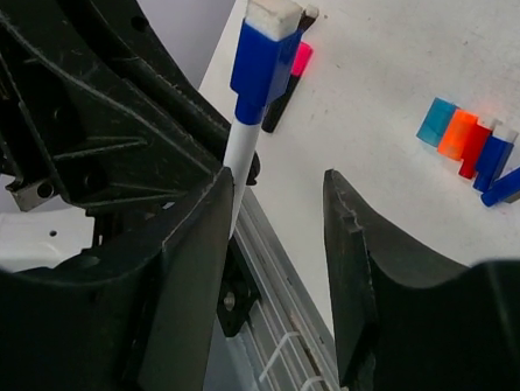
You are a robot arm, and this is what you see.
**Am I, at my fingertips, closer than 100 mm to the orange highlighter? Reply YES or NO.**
NO.

